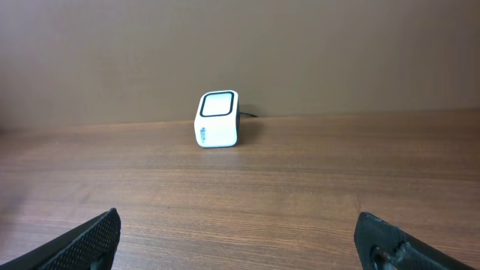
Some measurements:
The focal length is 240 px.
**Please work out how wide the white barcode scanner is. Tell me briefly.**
Close to 0.093 m.

